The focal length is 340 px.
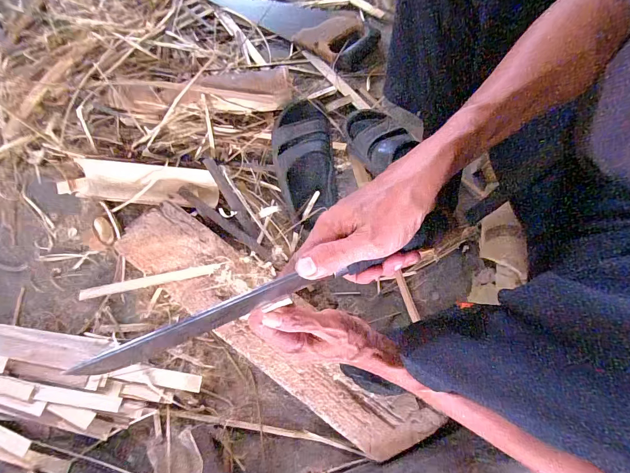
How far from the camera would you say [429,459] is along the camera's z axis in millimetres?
462

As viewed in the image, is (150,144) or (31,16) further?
(31,16)

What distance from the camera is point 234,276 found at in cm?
52.8

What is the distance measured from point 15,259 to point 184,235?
30.2 cm

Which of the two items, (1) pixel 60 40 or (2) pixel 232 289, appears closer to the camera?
(2) pixel 232 289

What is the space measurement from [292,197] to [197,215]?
165 mm

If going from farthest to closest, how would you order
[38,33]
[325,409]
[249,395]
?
[38,33]
[249,395]
[325,409]

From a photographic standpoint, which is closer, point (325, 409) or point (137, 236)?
point (325, 409)

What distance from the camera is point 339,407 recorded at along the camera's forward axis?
47.9 centimetres

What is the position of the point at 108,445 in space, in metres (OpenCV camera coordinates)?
(-0.314, 0.319, 0.514)

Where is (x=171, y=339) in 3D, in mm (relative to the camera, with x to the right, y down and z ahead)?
(-232, 166, 545)

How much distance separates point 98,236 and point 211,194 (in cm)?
19.3

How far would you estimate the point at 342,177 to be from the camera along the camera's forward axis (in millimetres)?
624

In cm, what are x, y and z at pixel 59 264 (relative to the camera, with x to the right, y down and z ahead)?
(-43.5, 4.8, 57.5)

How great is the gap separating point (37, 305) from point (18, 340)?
0.06 m

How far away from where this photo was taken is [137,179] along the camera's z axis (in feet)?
1.93

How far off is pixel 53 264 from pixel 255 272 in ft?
1.16

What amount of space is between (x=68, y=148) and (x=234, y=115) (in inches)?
12.06

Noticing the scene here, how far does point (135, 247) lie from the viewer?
1.790 ft

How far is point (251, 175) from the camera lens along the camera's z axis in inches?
24.39

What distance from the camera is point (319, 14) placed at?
713 millimetres

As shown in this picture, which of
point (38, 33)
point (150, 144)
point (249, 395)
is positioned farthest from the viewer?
point (38, 33)

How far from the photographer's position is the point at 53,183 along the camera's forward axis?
1.990 ft
